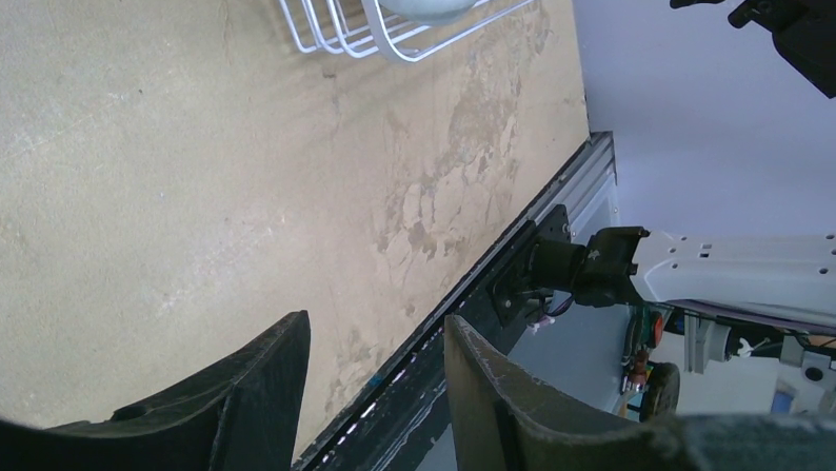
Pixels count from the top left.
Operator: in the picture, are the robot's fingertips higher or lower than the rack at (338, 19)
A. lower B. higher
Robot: A.
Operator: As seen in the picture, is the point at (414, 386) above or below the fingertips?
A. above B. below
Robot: B.
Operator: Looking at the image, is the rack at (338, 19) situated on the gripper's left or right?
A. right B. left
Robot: B.
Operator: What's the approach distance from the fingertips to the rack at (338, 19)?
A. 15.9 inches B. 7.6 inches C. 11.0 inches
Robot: C.
